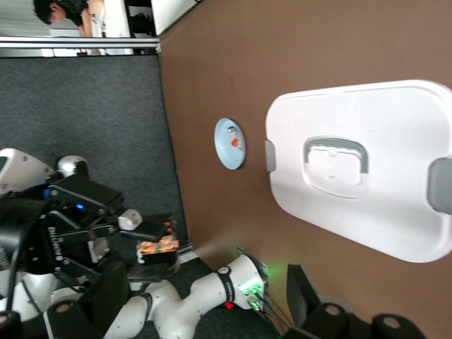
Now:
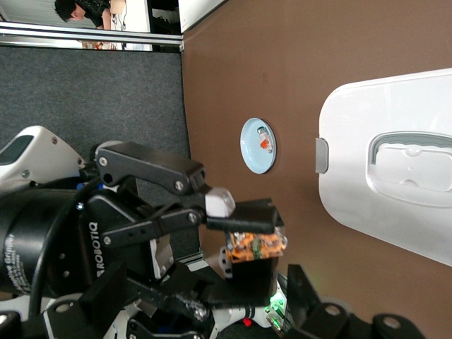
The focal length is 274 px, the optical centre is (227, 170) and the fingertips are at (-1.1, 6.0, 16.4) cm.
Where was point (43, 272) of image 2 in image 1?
[18, 259]
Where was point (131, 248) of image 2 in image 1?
[77, 245]
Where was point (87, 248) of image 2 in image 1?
[48, 242]
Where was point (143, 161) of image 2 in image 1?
[79, 195]
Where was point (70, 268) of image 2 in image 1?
[37, 255]
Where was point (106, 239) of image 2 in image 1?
[60, 238]
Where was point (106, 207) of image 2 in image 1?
[60, 219]
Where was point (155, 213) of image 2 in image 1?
[89, 225]
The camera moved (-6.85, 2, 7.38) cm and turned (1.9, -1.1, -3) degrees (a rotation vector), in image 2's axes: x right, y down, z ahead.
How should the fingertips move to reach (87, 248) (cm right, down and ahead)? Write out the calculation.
In image 1: (48, 242)
Lens distortion: small, but the parallax is too slight for a reliable depth
Depth ≈ 17.5 cm
Right of the camera = (x − centre x) × depth ÷ focal length = (87 − 227) × 17.5 ÷ 274 = -8.9 cm
Down from the camera = (y − centre y) × depth ÷ focal length = (248 − 170) × 17.5 ÷ 274 = 5.0 cm
Offset = (right, down, depth) − fingertips = (-8.9, 5.0, 17.5) − (-1.1, 6.0, 16.4) = (-7.8, -1.0, 1.1) cm
Would the fingertips close on that exact spot? no
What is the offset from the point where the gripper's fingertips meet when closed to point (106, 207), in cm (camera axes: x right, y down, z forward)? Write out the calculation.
In image 1: (60, 219)
Lens distortion: too large to triangulate
Depth ≈ 17.1 cm
Right of the camera = (x − centre x) × depth ÷ focal length = (106 − 227) × 17.1 ÷ 274 = -7.6 cm
Down from the camera = (y − centre y) × depth ÷ focal length = (207 − 170) × 17.1 ÷ 274 = 2.3 cm
Offset = (right, down, depth) − fingertips = (-7.6, 2.3, 17.1) − (-1.1, 6.0, 16.4) = (-6.5, -3.7, 0.7) cm
Would the fingertips close on that exact spot? no
